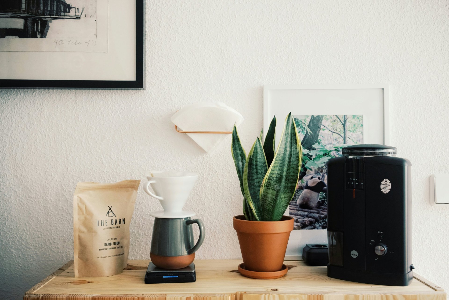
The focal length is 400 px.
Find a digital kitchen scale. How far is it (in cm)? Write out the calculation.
Position in the image: (170, 275)
Opposite edges: (145, 275), (196, 274)
Span in pixels = sqrt((196 - 145)^2 + (275 - 274)^2) = 51 px
True span: about 10.3 cm
Depth = focal length * true span / span in pixels = 400 * 10.3 / 51 = 80.8 cm
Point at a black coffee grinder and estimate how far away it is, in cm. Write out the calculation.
Position in the image: (370, 216)
Opposite edges: (366, 144), (373, 283)
Span in pixels = sqrt((373 - 366)^2 + (283 - 144)^2) = 139 px
True span: about 28.0 cm
Depth = focal length * true span / span in pixels = 400 * 28.0 / 139 = 80.6 cm
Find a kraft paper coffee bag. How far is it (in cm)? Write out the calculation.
Position in the image: (103, 226)
Opposite edges: (95, 276), (109, 183)
Span in pixels = sqrt((109 - 95)^2 + (276 - 183)^2) = 94 px
True span: about 20.0 cm
Depth = focal length * true span / span in pixels = 400 * 20.0 / 94 = 85.1 cm
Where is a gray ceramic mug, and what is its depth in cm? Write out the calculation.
Position in the image: (174, 242)
Opposite edges: (156, 265), (195, 218)
Span in pixels = sqrt((195 - 156)^2 + (265 - 218)^2) = 61 px
True span: about 12.7 cm
Depth = focal length * true span / span in pixels = 400 * 12.7 / 61 = 83.3 cm
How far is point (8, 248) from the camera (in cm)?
99.7
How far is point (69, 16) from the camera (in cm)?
99.4
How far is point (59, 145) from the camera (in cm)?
100.6
